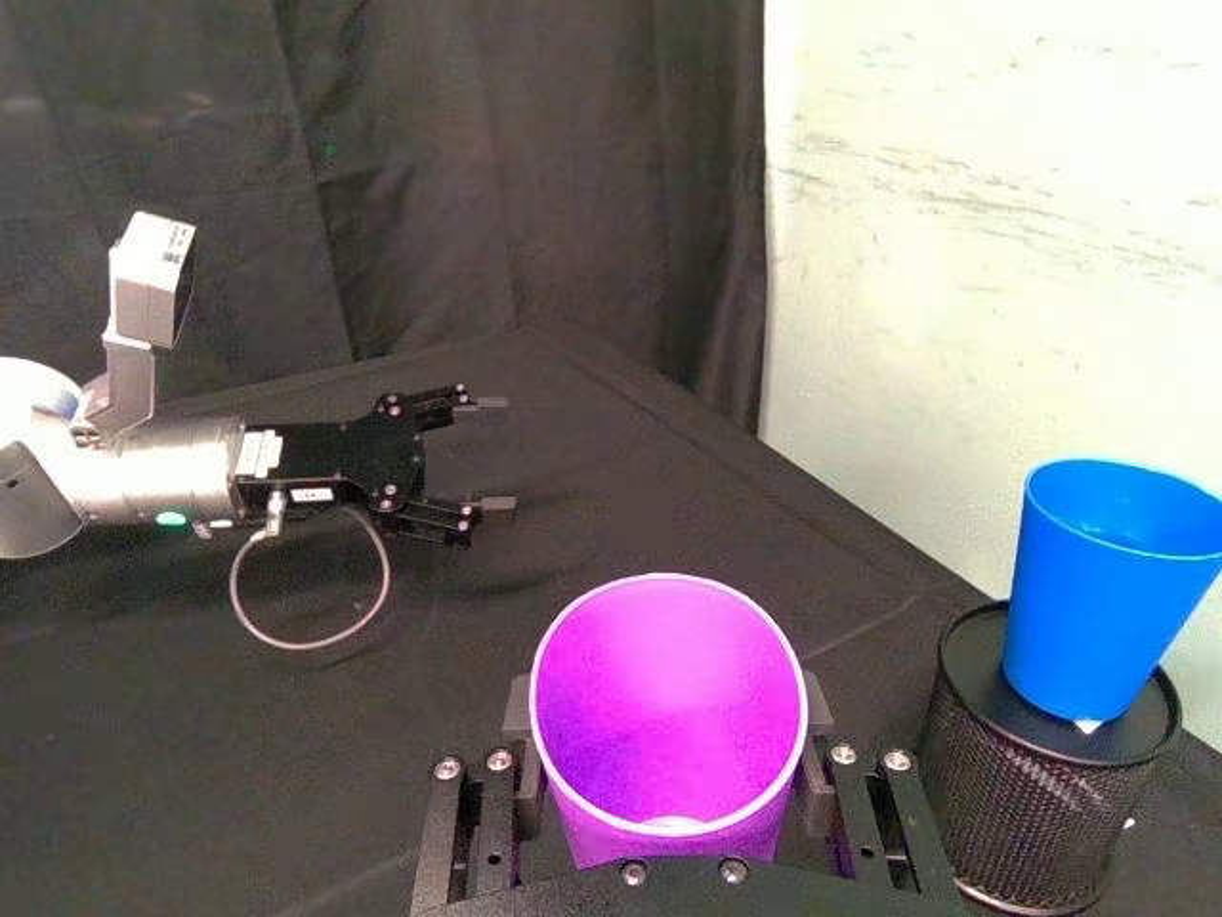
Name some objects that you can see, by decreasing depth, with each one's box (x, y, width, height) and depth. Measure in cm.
1. black mesh container: [918, 604, 262, 311]; 27.5 cm
2. blue cup: [1002, 460, 220, 260]; 23.1 cm

